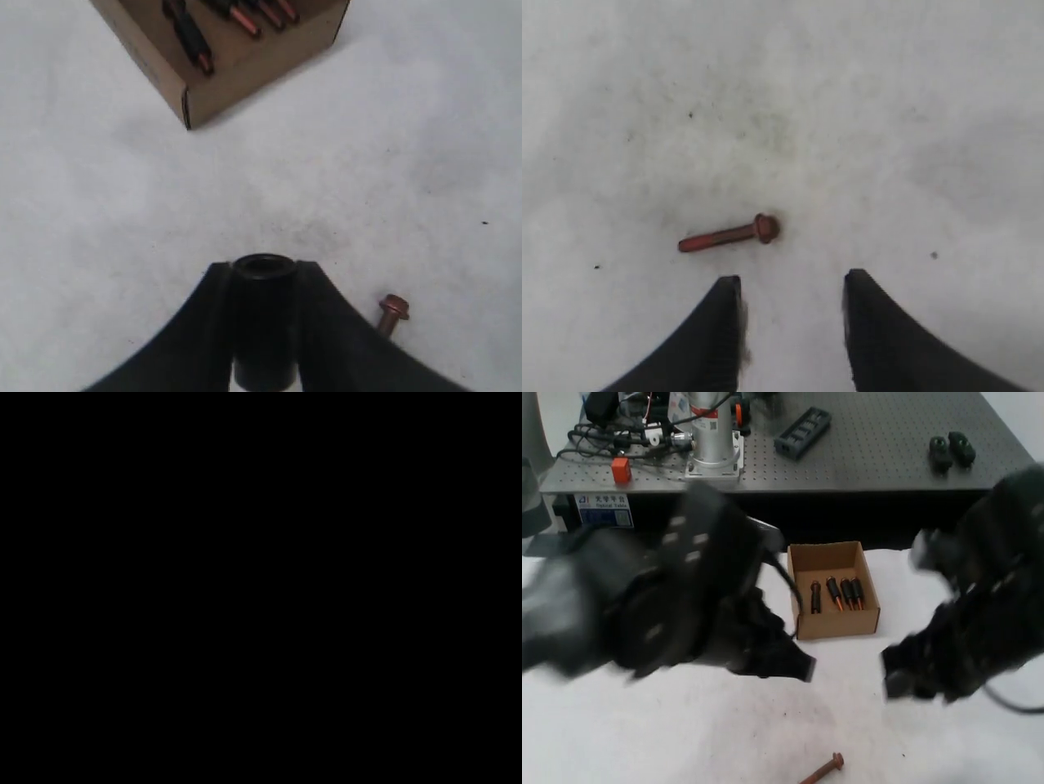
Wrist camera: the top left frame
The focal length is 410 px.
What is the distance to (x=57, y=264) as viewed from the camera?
0.268m

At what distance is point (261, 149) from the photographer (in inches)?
12.02

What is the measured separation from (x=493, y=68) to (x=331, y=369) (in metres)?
0.355

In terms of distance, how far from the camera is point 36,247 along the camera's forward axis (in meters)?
0.270

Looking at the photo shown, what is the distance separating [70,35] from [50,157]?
104mm

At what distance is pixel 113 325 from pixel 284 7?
277mm

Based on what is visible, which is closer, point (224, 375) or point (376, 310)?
point (224, 375)

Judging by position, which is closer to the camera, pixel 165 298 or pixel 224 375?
pixel 224 375

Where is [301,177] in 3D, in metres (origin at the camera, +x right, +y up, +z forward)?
(0.029, 0.014, 0.302)

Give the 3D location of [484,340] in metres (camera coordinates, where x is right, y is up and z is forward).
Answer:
(0.147, -0.095, 0.280)

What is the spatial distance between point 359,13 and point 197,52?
14.5 centimetres

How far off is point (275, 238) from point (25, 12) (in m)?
0.265

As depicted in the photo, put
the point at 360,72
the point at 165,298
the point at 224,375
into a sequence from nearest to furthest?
the point at 224,375
the point at 165,298
the point at 360,72

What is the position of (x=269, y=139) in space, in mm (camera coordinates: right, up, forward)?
(6, 43, 309)

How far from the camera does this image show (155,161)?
295 mm

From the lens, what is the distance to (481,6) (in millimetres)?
362

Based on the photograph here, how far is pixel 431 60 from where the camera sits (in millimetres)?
341

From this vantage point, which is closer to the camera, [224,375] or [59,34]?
[224,375]

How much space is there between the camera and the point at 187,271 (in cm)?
27.4

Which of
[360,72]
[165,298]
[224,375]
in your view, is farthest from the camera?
[360,72]

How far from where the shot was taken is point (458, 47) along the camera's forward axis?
1.139 feet

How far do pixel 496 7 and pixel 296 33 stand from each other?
0.202m

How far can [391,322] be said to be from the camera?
267mm
